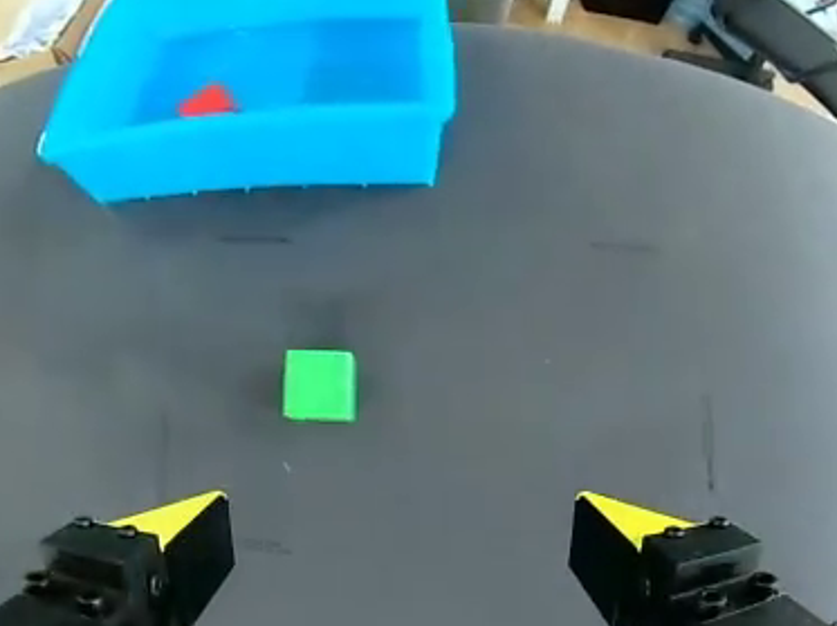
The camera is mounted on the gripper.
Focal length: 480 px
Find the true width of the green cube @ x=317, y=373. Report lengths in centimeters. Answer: About 3.2 cm, judging by the image.
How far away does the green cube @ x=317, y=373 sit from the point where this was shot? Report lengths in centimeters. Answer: Somewhere near 20.1 cm.
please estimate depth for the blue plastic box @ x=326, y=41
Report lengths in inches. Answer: 11.0 in from the camera.
